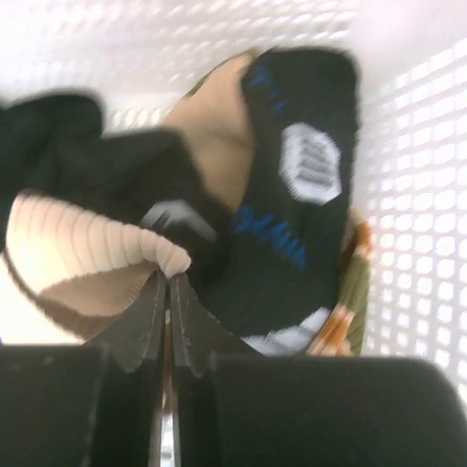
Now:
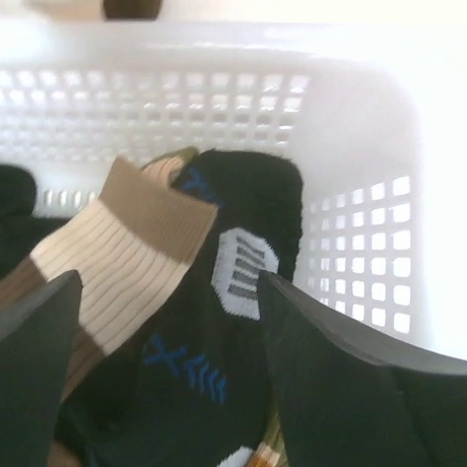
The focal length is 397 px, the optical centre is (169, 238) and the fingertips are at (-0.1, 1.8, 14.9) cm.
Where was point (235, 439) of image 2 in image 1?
[314, 301]
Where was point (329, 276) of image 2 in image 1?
[391, 157]
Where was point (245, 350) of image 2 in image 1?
[318, 227]
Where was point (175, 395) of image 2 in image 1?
[264, 257]
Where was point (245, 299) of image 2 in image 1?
[314, 184]
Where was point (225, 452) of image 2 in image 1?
[308, 310]
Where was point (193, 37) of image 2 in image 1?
out of view
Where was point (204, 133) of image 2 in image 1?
[266, 31]
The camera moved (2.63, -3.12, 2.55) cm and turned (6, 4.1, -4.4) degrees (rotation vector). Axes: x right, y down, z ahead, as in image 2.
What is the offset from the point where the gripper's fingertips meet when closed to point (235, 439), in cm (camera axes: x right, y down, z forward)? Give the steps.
In image 1: (314, 301)
Lens distortion: small
With the camera's turn undone = (314, 301) rotated by (-6, -4.1, 4.4) degrees = (279, 352)
Shift in y = 352 - 439 = -87 px
Pixels from centre = 352 - 238 = 114 px
Depth = (focal length × move down - pixels from centre × move ahead) / shift = (397 × (-3.12) - 114 × 2.55) / (-87) = (-1238.64 - 290.7) / (-87) = -1529.34 / (-87) = 17.6 cm
Right of the camera = (x - centre x) × depth / focal length = (235 - 169) × 17.6 / 397 = 2.9 cm
Down from the camera = (y - centre y) × depth / focal length = (439 - 238) × 17.6 / 397 = 8.9 cm
Offset = (right, down, depth) - fingertips = (2.9, 8.9, 17.6) - (-0.1, 1.8, 14.9) = (3.0, 7.1, 2.7) cm
Between the fingers? no
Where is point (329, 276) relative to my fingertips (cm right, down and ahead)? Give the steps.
In image 1: (391, 157)
Lens distortion: small
With the camera's turn undone = (391, 157) rotated by (-6, -4.1, 4.4) degrees = (356, 217)
Shift in y = 217 - 276 = -59 px
Pixels from centre = 217 - 238 = -21 px
Depth = (focal length × move down - pixels from centre × move ahead) / shift = (397 × (-3.12) - (-21) × 2.55) / (-59) = (-1238.64 - (-53.55)) / (-59) = -1185.09 / (-59) = 20.1 cm
Right of the camera = (x - centre x) × depth / focal length = (329 - 169) × 20.1 / 397 = 8.1 cm
Down from the camera = (y - centre y) × depth / focal length = (276 - 238) × 20.1 / 397 = 1.9 cm
Offset = (right, down, depth) - fingertips = (8.1, 1.9, 20.1) - (-0.1, 1.8, 14.9) = (8.2, 0.1, 5.2) cm
Between the fingers? no
